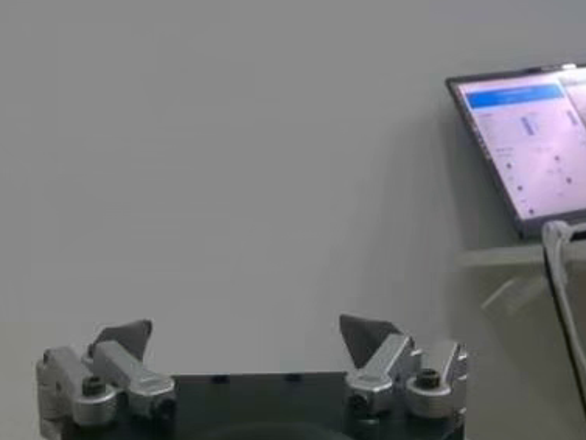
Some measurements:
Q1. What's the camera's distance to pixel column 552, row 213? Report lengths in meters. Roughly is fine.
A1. 0.68 meters

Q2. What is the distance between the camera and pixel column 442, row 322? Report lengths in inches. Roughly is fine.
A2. 29 inches

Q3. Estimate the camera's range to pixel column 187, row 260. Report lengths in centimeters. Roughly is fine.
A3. 64 centimeters

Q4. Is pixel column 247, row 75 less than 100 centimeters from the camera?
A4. yes

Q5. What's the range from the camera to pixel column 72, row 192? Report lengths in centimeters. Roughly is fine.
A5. 61 centimeters

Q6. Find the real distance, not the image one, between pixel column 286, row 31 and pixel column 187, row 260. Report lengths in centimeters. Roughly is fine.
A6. 34 centimeters

